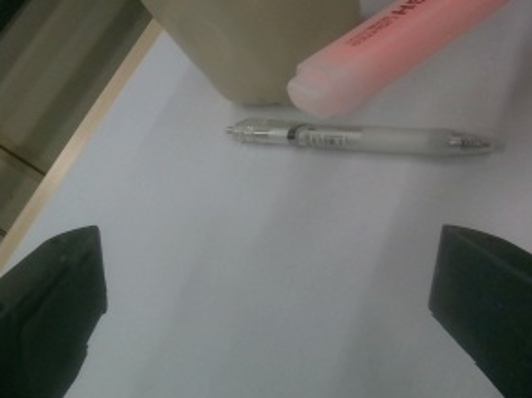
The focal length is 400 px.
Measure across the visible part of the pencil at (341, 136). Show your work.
Physical size: about 14.5 cm
Edges: (228, 130), (499, 146)
Size in pixels = sqrt((499 - 228)^2 + (146 - 130)^2) = 271 px
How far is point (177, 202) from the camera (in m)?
0.26
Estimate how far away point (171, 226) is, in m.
0.25
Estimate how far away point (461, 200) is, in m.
0.15
